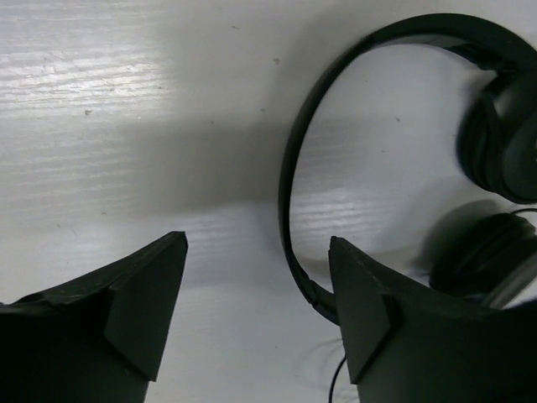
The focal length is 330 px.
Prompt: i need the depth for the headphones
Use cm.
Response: 17.2 centimetres

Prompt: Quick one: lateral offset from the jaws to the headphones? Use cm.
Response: Right 12.0 centimetres

